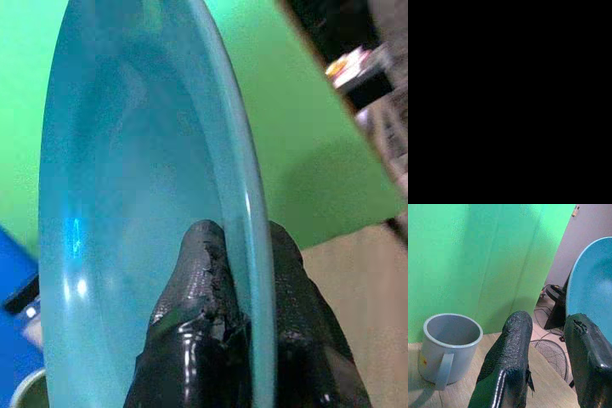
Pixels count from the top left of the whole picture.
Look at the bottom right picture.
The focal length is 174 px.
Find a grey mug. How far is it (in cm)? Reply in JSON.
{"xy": [449, 346], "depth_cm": 24.6}
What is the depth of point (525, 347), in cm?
7.1
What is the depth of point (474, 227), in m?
0.291
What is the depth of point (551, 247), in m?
0.420
